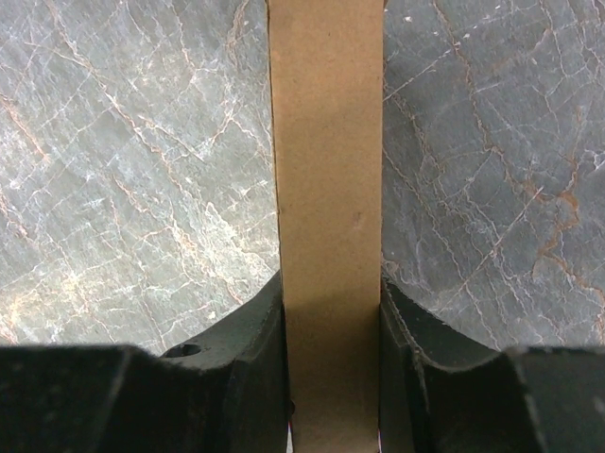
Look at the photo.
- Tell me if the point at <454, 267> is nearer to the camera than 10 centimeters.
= Nope
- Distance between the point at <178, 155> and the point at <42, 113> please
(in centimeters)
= 7.0
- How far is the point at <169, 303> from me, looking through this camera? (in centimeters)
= 22.0
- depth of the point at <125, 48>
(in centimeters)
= 18.9
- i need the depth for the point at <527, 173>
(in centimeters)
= 16.8
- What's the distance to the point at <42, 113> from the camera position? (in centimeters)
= 20.6
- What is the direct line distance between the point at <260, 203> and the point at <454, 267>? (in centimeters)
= 9.6
